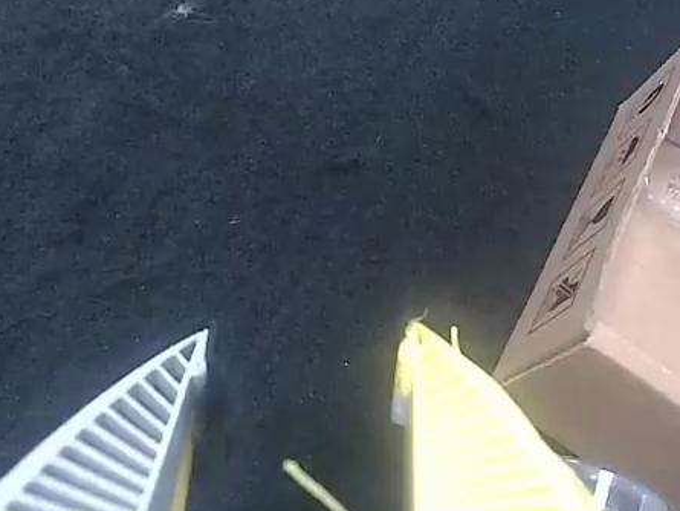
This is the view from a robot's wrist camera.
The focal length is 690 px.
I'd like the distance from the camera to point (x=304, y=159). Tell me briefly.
Looks like 10 inches.
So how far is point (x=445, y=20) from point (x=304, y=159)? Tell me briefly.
Roughly 4 inches in a straight line.
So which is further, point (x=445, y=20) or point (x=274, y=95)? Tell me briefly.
It's point (x=445, y=20).
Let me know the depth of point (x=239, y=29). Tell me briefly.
Approximately 11 inches.
